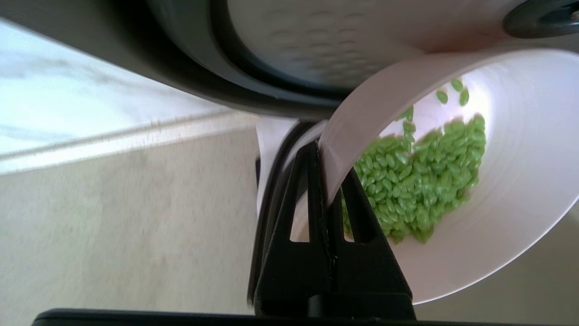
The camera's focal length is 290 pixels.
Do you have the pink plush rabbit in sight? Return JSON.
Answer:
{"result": false}
What is the distance between the spot at <20, 218> and the grains @ <420, 177>, measured point to point (inches)? Return JSON.
Answer:
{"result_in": 24.5}
Work out how far the spot at <548, 134> is from the camera's viewpoint. In inches, please. Return JSON.
Answer:
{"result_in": 5.6}
Straight-line distance, the spot at <165, 167> to the spot at <538, 151> (inches)? Return JSON.
Answer:
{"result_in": 18.3}
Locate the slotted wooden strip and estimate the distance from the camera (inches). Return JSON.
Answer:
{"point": null, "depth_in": null}
